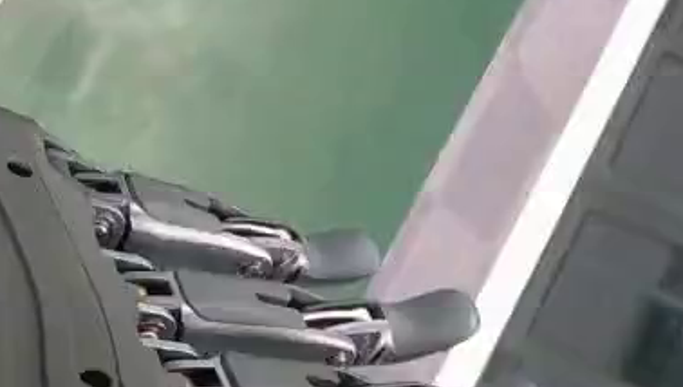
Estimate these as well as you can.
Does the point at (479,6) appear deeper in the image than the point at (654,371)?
No.

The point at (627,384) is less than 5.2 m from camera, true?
Yes.

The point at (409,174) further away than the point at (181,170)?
Yes.

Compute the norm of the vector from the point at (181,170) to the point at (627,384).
2.21 m.

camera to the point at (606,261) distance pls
2.52 m.

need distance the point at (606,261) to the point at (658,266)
0.17 m.

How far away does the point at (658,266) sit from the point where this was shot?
2.44 m.

